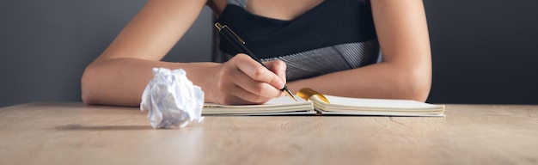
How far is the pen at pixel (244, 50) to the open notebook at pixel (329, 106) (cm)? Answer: About 16.4 cm, straight-line.
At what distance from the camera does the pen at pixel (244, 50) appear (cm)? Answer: About 138.8 cm from the camera.
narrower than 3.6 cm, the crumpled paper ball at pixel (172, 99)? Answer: No
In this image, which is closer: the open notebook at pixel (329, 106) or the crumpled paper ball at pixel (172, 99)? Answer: The crumpled paper ball, I think.
